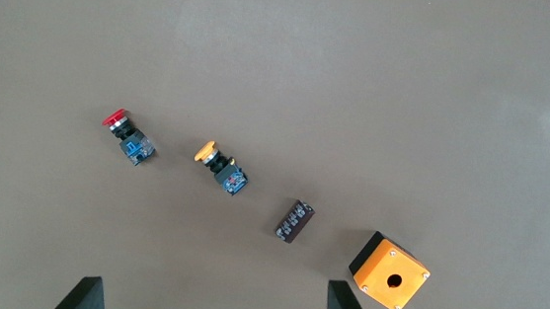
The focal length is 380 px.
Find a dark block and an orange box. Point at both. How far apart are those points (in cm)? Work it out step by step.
Dark block: at (293, 220), depth ≈ 56.7 cm
Orange box: at (389, 272), depth ≈ 53.8 cm
Difference in the image plane ≈ 14.9 cm
Depth difference = 56.7 - 53.8 = 2.9 cm
Distance = sqrt(difference in the image plane^2 + depth difference^2) = sqrt(14.9^2 + 2.9^2) = 15.2 cm
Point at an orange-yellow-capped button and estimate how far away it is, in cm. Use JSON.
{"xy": [221, 166], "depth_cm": 55.2}
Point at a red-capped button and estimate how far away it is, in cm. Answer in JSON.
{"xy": [129, 137], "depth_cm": 53.8}
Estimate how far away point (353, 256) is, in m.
0.601
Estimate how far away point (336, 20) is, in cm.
53.8
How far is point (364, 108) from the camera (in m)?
0.559
